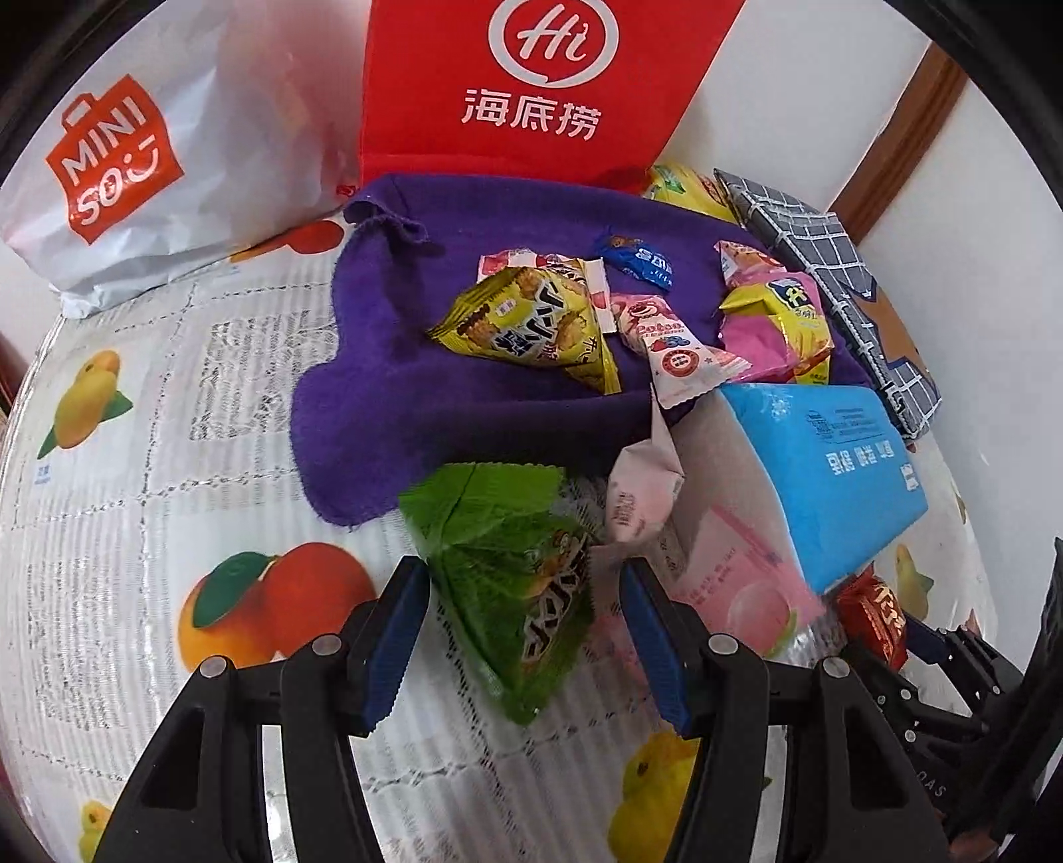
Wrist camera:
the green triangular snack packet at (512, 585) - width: 5 cm.
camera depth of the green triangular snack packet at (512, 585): 11 cm.
